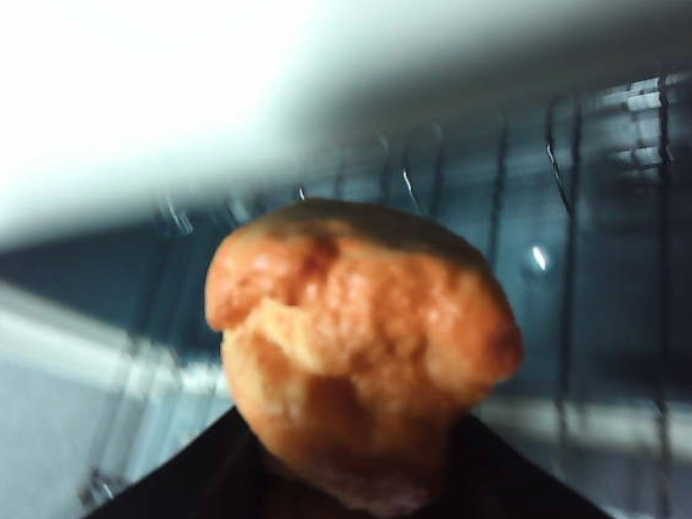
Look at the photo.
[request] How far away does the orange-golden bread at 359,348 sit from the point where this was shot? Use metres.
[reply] 0.078
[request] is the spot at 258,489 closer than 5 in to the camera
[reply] Yes
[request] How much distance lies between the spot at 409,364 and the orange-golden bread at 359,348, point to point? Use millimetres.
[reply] 8
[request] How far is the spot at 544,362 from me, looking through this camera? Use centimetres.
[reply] 19.6
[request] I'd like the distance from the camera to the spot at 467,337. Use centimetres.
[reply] 7.9
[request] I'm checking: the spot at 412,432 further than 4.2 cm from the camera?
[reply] Yes
